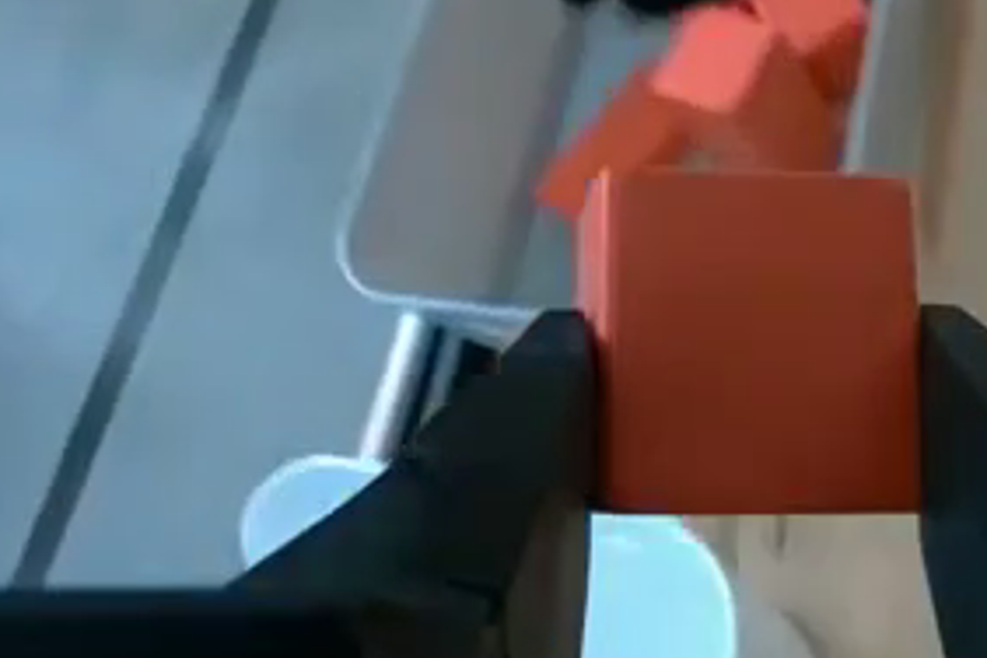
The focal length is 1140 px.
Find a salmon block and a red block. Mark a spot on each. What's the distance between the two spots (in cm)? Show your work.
Salmon block: at (747, 267), depth ≈ 10.0 cm
Red block: at (729, 75), depth ≈ 30.5 cm
Gap in the image plane ≈ 3.7 cm
Depth gap = 30.5 − 10.0 = 20.5 cm
Total distance = √(gap in the image plane² + depth gap²) = √(3.7² + 20.5²) = 20.8 cm
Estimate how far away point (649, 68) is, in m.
0.38
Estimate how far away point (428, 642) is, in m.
0.05
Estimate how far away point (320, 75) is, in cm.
179.0
